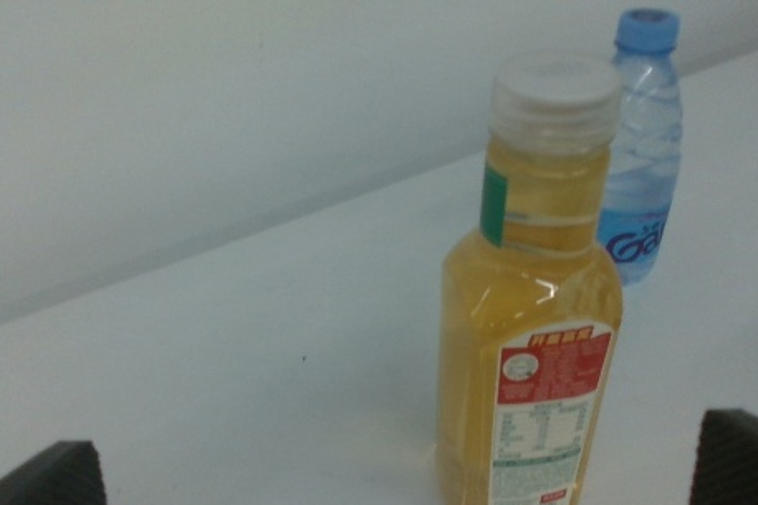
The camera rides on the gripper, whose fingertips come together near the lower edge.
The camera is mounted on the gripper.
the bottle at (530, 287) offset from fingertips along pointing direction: 142 mm
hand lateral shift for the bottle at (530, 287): right: 52 mm
